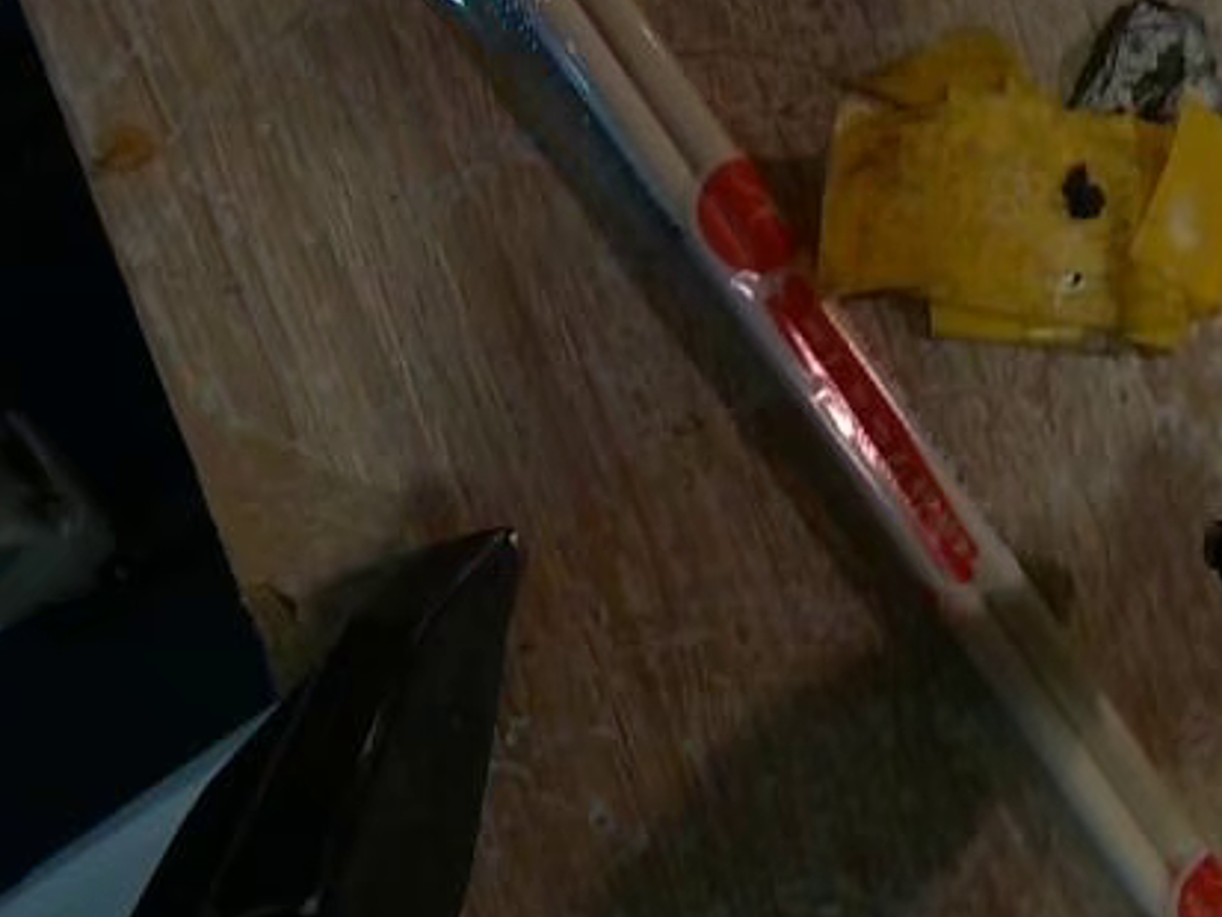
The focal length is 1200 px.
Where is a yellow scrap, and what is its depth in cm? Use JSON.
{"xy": [1031, 214], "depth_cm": 11.4}
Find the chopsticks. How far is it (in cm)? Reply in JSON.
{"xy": [779, 335], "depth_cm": 11.3}
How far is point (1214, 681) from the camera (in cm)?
12.3
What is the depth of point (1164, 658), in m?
0.12
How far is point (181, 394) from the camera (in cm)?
11.4
